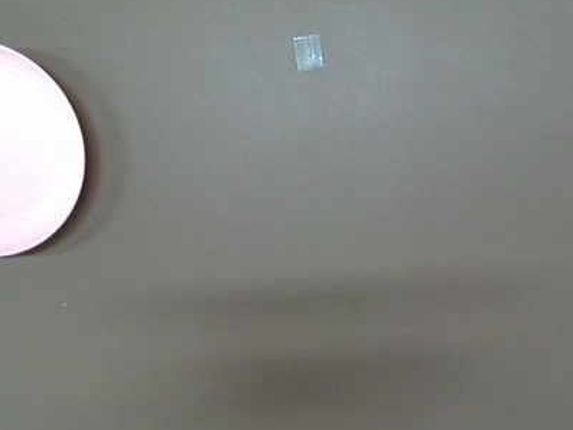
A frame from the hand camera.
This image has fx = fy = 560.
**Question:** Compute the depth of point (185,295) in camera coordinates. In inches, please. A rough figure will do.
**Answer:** 22 in

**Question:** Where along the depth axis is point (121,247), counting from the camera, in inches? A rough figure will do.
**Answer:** 22 in

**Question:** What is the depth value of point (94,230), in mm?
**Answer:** 569 mm

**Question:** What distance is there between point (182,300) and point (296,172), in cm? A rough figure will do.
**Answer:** 17 cm

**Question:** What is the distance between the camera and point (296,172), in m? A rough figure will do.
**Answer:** 0.54 m

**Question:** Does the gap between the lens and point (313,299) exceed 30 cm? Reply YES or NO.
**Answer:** YES

